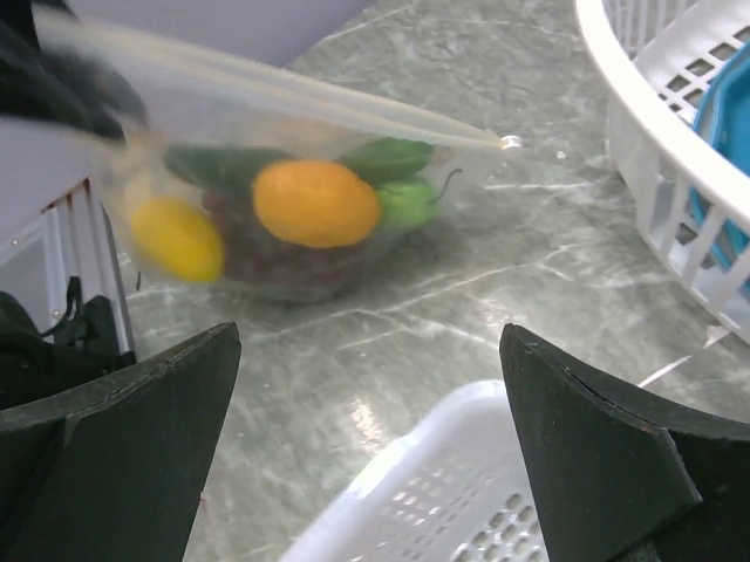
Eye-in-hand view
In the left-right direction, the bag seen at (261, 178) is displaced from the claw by 7.9 cm left.
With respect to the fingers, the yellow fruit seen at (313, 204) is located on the left.
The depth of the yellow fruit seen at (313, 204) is 30.5 cm.
